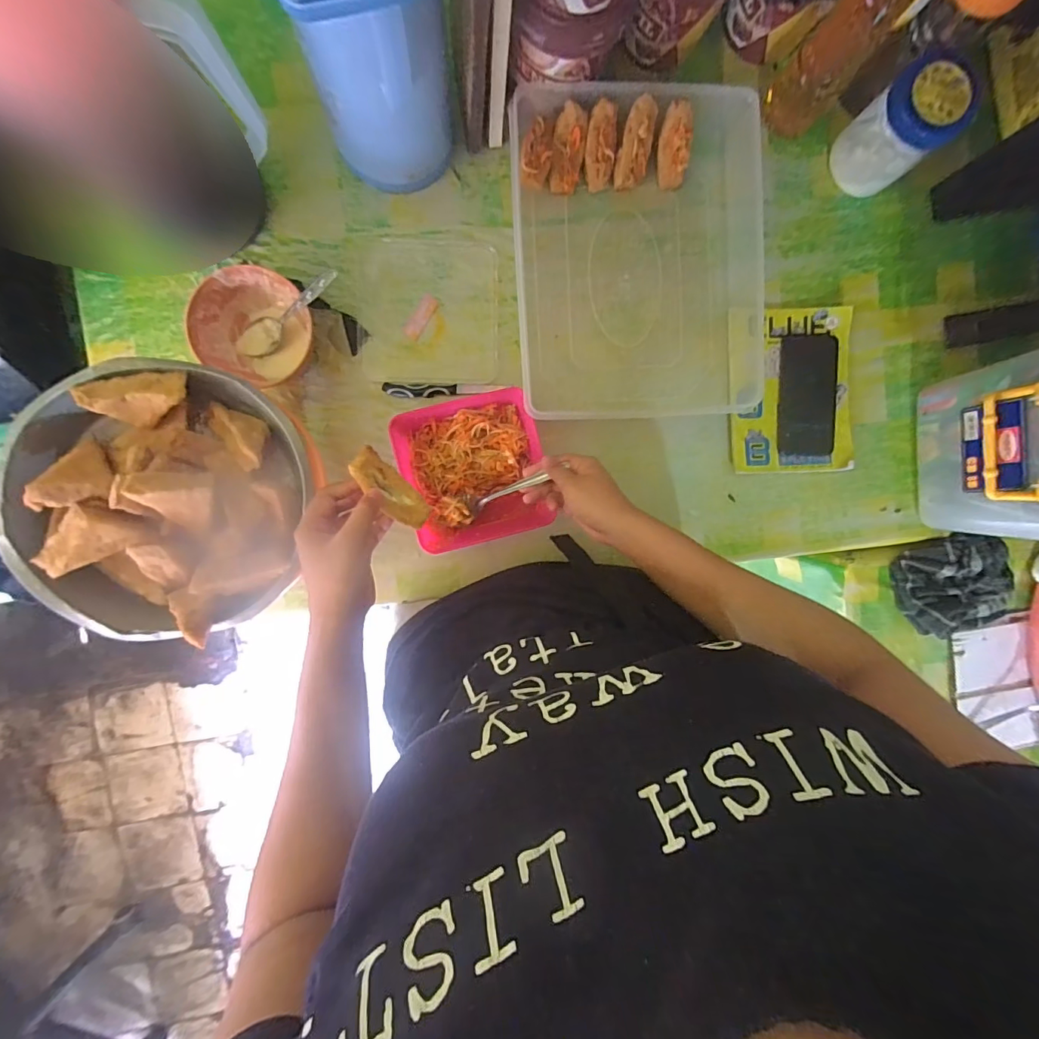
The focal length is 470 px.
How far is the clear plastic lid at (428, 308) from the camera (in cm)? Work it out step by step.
Edge pixels: (428, 235), (428, 382)
Physical size parallel to the image plane ≈ 17.8 cm
Size in pixels = 382 - 235 = 147 px
Distance = focal length · physical size / size in pixels = 470 · 17.8 / 147 = 56.9 cm
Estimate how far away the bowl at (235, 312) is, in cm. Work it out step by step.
Edge pixels: (184, 326), (313, 326)
Physical size parallel to the image plane ≈ 14.5 cm
Size in pixels = 313 - 184 = 129 px
Distance = focal length · physical size / size in pixels = 470 · 14.5 / 129 = 52.8 cm
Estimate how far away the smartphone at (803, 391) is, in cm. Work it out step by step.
Edge pixels: (809, 333), (805, 465)
Physical size parallel to the image plane ≈ 17.1 cm
Size in pixels = √((809 - 805)² + (465 - 333)²) = 132 px
Distance = focal length · physical size / size in pixels = 470 · 17.1 / 132 = 60.9 cm
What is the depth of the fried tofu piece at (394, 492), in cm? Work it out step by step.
Edge pixels: (355, 456), (424, 523)
Physical size parallel to the image plane ≈ 8.5 cm
Size in pixels = √((424 - 355)² + (523 - 456)²) = 96 px
Distance = focal length · physical size / size in pixels = 470 · 8.5 / 96 = 41.6 cm
